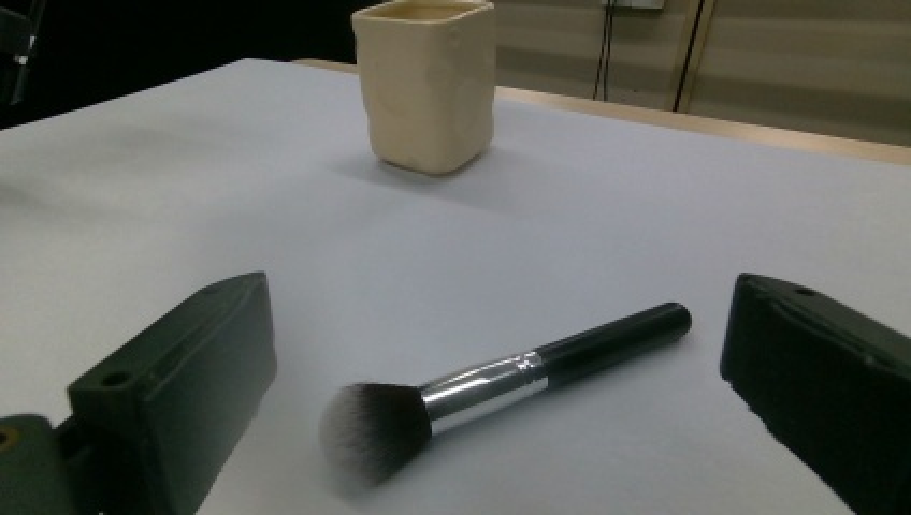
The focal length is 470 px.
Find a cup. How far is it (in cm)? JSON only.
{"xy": [426, 37], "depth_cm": 28.7}
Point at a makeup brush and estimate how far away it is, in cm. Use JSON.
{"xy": [383, 419], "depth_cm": 16.1}
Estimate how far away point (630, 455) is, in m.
0.171
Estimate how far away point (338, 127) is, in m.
0.443
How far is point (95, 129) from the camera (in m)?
0.466
